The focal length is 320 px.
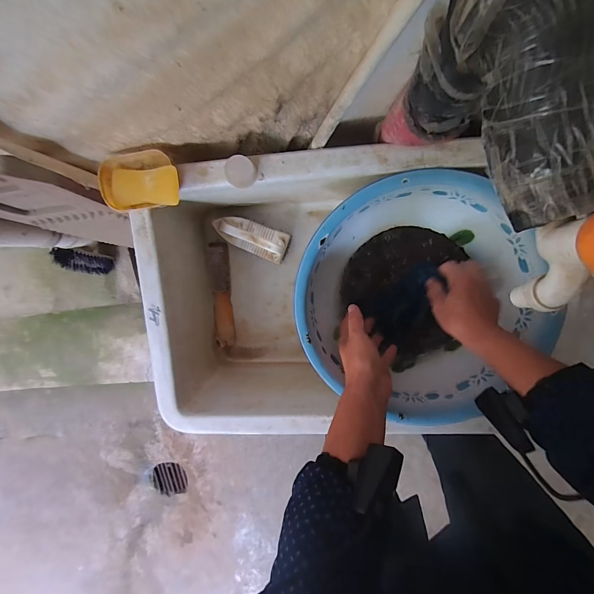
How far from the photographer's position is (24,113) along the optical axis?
1.000 feet

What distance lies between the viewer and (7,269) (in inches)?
38.37

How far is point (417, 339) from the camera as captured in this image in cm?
55.7

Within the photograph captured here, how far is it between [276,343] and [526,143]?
567mm

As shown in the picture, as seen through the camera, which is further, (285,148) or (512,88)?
(285,148)

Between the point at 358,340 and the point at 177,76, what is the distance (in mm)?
354

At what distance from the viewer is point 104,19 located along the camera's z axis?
0.208 metres

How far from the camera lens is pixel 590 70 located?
0.150 metres

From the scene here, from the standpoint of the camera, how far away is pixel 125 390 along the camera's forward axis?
147.2 centimetres

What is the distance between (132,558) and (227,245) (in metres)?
1.937

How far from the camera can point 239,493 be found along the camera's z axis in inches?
54.60

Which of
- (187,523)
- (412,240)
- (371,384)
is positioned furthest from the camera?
(187,523)

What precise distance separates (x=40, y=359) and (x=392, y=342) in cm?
137.4

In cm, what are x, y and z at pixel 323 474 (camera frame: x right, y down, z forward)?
(2.8, 18.7, 33.6)

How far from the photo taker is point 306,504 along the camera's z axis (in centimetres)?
31.4

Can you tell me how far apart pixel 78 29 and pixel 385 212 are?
1.389 feet

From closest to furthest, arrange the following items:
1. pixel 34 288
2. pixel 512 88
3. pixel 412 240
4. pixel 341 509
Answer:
pixel 512 88
pixel 341 509
pixel 412 240
pixel 34 288

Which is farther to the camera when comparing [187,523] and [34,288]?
[187,523]

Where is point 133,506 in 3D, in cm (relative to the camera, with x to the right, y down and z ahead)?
(-82.8, 106.1, 161.6)

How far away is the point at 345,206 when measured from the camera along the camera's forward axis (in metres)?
0.434

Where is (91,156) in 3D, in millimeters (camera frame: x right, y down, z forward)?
(-279, -191, 433)

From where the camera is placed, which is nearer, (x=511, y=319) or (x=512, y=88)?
(x=512, y=88)

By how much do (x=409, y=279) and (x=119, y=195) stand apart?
18.08 inches
